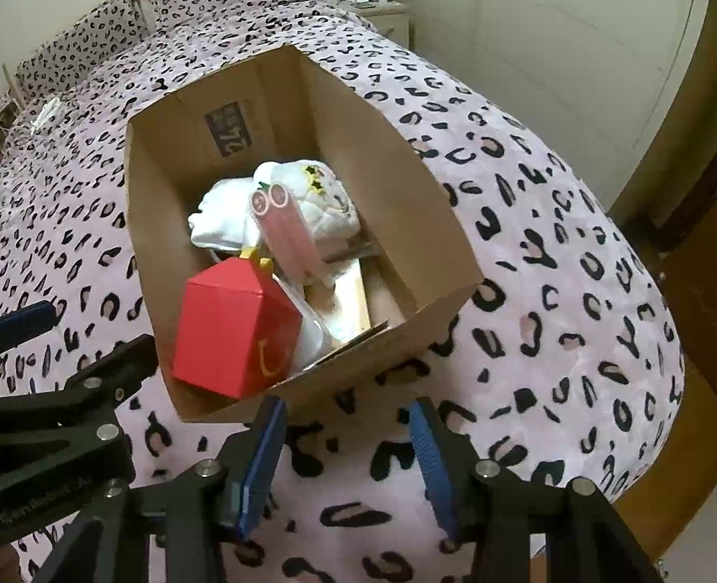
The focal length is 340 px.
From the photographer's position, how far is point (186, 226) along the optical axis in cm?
25.1

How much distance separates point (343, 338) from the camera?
0.791 feet

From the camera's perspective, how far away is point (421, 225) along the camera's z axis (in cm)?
18.3

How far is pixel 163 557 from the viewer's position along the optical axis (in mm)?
191

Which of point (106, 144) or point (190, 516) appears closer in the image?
point (190, 516)

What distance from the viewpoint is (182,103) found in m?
0.206

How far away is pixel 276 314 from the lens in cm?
14.1

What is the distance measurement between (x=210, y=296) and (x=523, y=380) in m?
0.256

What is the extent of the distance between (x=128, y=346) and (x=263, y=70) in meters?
0.224

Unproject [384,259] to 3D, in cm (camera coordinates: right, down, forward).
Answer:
(2.0, -2.5, 25.8)

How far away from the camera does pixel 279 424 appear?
10.1 centimetres

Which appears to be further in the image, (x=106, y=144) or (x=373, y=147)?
(x=106, y=144)

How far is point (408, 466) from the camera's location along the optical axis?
0.770 ft

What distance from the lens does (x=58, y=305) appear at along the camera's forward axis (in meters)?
0.313

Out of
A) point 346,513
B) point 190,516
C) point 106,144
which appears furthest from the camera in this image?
point 106,144

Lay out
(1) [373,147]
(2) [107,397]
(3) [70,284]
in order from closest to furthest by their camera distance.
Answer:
(2) [107,397]
(1) [373,147]
(3) [70,284]

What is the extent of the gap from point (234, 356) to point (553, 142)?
1.164 metres

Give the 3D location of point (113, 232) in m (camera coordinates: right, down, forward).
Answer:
(-0.328, -0.086, 0.360)

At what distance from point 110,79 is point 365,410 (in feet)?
4.285

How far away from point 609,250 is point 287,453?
0.421 metres

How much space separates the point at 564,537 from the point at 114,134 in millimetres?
821

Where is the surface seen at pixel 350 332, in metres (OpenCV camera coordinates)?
(-0.006, 0.030, 0.243)

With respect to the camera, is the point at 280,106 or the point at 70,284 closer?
the point at 280,106
